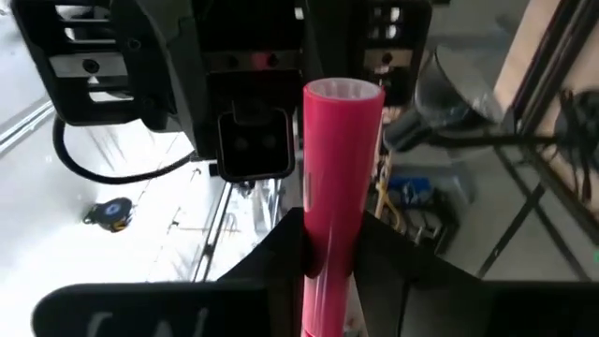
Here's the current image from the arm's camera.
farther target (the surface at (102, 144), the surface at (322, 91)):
surface at (102, 144)
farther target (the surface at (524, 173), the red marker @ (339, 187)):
surface at (524, 173)
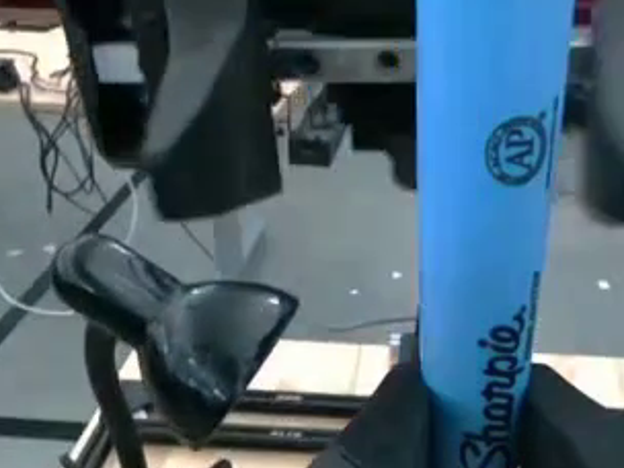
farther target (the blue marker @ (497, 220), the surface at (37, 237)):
surface at (37, 237)
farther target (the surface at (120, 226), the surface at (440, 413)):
surface at (120, 226)
